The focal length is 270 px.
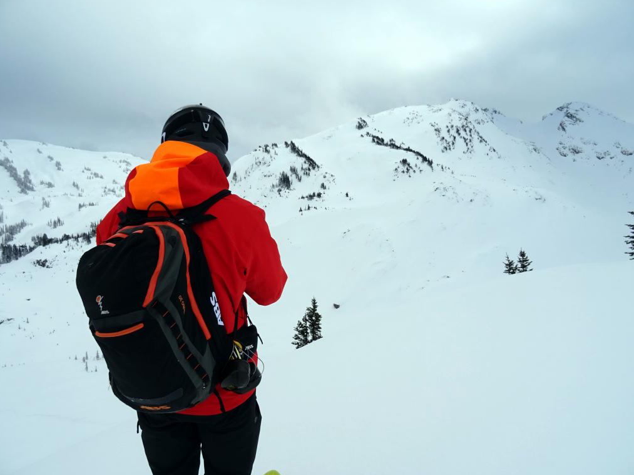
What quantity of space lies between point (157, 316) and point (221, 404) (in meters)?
0.88

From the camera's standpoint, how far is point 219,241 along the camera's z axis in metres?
1.86

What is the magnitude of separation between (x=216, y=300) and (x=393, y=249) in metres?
40.9

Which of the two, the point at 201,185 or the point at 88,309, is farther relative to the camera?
the point at 201,185

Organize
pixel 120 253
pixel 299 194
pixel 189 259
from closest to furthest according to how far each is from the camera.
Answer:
pixel 120 253
pixel 189 259
pixel 299 194

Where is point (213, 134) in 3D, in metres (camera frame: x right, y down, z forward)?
(-1.01, -1.00, 2.64)

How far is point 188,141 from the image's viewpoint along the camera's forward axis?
2402 mm

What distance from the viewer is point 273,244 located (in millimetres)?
2255

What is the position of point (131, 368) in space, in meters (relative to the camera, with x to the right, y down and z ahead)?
(-1.02, 0.72, 1.49)

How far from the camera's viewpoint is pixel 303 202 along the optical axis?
230 ft

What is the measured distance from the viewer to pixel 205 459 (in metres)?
2.07

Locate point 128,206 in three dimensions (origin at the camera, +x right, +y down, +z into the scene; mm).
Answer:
(-1347, -221, 1936)

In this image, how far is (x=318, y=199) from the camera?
72415mm

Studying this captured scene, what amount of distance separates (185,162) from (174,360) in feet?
4.16

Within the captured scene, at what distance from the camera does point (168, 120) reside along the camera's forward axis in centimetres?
267

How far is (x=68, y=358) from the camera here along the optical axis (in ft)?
76.3

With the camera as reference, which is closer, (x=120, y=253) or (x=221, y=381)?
(x=120, y=253)

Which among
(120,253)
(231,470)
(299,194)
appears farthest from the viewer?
(299,194)

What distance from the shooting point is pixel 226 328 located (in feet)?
6.43

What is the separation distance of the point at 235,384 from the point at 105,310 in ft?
2.98

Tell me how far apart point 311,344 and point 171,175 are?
19.7 feet

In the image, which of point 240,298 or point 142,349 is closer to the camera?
point 142,349

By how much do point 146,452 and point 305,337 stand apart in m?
20.2
